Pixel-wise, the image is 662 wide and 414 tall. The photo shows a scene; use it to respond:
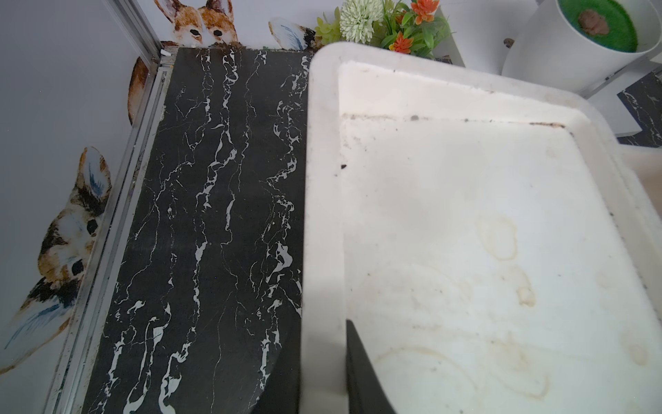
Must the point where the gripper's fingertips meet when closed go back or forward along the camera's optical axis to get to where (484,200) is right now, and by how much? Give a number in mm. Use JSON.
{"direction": "forward", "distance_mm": 33}

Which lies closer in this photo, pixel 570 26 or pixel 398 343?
pixel 398 343

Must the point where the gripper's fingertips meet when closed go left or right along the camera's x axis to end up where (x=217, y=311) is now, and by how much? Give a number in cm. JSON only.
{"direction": "left", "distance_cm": 14.7}

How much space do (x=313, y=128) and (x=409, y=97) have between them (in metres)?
0.067

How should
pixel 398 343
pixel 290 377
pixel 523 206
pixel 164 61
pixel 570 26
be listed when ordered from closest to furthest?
pixel 290 377 → pixel 398 343 → pixel 523 206 → pixel 570 26 → pixel 164 61

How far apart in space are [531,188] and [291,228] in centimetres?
29.3

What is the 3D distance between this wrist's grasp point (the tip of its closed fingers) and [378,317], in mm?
25

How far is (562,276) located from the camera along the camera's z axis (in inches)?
4.69

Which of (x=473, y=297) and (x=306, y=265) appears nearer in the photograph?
(x=306, y=265)

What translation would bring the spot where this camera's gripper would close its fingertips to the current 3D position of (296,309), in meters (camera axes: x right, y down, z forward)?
(-0.038, 0.091, 0.232)

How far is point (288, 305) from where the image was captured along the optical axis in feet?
1.079

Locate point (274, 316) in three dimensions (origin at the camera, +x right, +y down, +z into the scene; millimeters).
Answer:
(-69, 148, 323)

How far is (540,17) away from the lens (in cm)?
22.6

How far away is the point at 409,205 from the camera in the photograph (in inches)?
4.77

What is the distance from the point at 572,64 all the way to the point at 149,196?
0.545m

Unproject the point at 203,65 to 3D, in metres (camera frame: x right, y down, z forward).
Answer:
(-0.241, -0.258, 0.466)

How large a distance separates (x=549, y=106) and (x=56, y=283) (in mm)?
570

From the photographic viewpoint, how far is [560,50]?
8.47 inches

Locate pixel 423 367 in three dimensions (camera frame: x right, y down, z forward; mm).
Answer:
(43, 66, 99)

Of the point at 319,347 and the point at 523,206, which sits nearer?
the point at 319,347

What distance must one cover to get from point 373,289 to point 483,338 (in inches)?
2.14

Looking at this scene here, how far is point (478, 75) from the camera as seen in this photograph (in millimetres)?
130

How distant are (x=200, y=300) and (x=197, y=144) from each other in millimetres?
244

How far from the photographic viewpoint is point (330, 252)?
8.1 centimetres

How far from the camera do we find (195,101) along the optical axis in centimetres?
43.5

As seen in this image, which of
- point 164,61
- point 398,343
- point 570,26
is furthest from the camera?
point 164,61

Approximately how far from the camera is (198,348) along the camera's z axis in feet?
0.999
